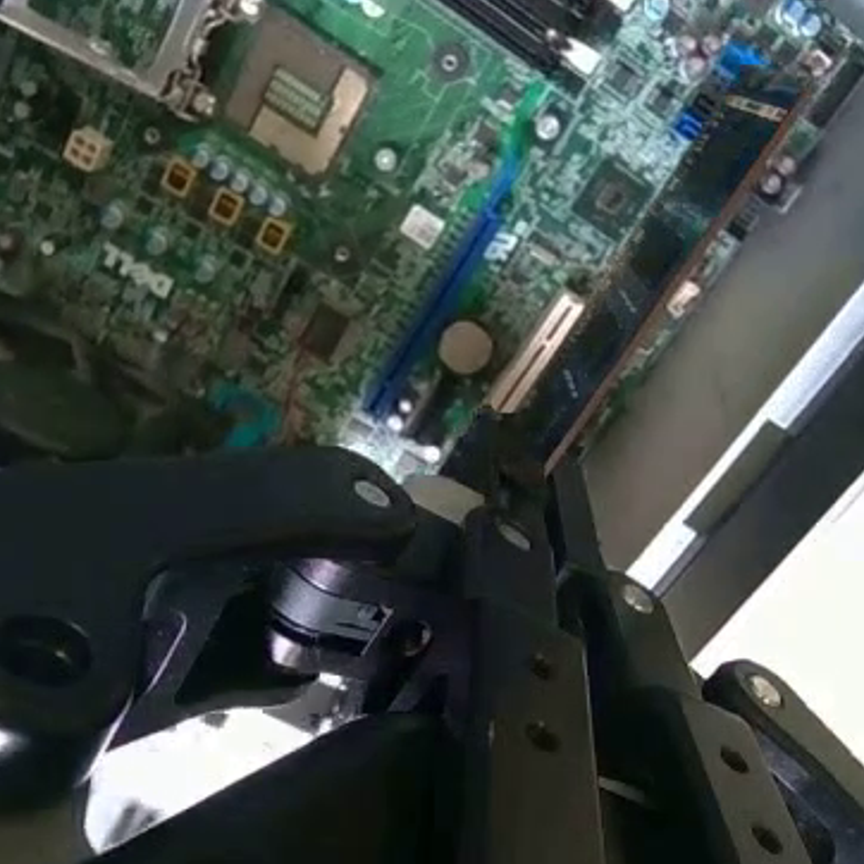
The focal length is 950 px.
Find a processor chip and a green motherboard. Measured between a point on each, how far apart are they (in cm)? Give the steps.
Processor chip: pixel (297, 94), depth ≈ 32.0 cm
Green motherboard: pixel (256, 242), depth ≈ 34.4 cm
Gap across the image ≈ 4.8 cm
Depth gap = 34.4 - 32.0 = 2.4 cm
Total distance = sqrt(gap across the image^2 + depth gap^2) = sqrt(4.8^2 + 2.4^2) = 5.4 cm
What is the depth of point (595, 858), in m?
0.072
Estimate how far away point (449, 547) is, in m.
0.119
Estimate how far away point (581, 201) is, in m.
0.336
